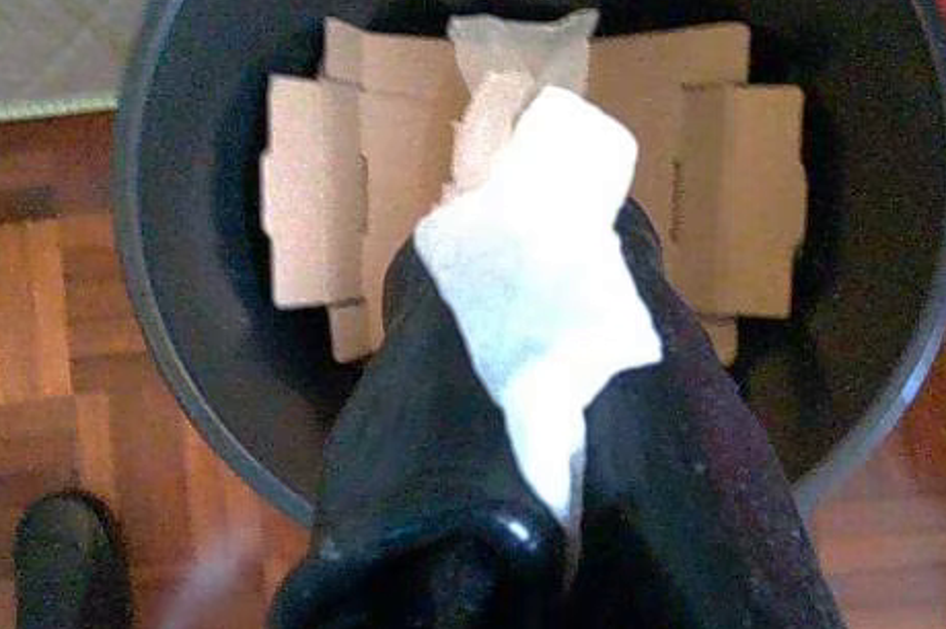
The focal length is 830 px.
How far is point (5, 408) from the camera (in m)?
0.577
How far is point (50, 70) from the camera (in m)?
0.499
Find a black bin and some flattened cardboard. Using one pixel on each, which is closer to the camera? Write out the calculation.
Black bin: at (177, 371), depth ≈ 27.8 cm
Flattened cardboard: at (739, 175), depth ≈ 35.0 cm
Depths: 27.8 < 35.0
Answer: black bin
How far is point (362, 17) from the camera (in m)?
0.372
